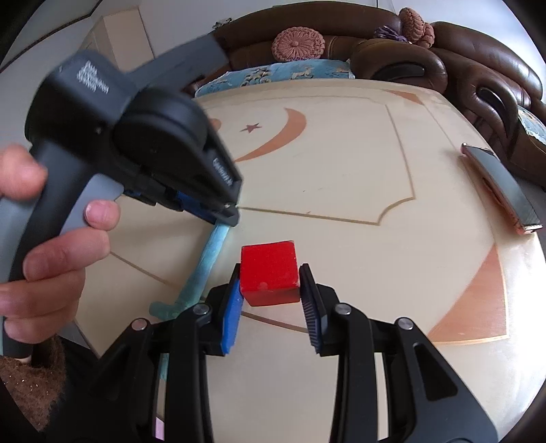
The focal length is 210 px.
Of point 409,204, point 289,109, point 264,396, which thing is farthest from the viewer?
point 289,109

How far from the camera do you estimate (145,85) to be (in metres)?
0.061

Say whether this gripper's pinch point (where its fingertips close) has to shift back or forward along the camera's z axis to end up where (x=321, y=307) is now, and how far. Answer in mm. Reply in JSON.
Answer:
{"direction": "back", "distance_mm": 51}

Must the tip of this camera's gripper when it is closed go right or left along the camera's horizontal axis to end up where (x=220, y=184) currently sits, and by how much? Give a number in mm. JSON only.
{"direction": "left", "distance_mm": 29}

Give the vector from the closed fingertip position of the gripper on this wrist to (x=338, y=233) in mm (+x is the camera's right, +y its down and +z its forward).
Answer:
(54, -24, 44)

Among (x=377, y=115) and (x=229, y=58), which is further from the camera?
(x=229, y=58)

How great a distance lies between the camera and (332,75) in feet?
2.607

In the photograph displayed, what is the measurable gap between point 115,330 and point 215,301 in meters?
0.162

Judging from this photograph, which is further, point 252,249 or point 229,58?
point 229,58

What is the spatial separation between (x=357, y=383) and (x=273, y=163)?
24.8 centimetres

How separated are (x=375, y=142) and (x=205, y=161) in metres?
0.252

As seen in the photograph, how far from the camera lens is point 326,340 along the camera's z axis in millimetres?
65

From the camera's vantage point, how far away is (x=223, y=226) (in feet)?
0.640

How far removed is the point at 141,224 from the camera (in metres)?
0.238

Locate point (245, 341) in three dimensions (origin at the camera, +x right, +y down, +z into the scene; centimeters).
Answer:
(-2.0, 8.6, 12.9)

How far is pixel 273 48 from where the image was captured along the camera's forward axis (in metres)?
1.094

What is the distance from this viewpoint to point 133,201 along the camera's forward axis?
28.0cm

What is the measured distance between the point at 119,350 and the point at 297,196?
0.195 meters

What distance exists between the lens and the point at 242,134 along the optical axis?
13.38 inches

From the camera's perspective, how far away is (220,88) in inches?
40.71

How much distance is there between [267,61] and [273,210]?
1.524 m

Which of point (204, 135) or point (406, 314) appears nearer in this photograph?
point (204, 135)

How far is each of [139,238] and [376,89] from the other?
58.5cm

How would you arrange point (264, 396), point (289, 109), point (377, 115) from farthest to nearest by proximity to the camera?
1. point (289, 109)
2. point (377, 115)
3. point (264, 396)

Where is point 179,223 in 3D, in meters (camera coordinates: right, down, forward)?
(-0.107, 0.005, 0.223)

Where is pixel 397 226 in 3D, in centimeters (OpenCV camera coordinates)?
(11.0, 0.6, 16.4)

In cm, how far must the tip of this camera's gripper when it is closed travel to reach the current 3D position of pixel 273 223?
7.4
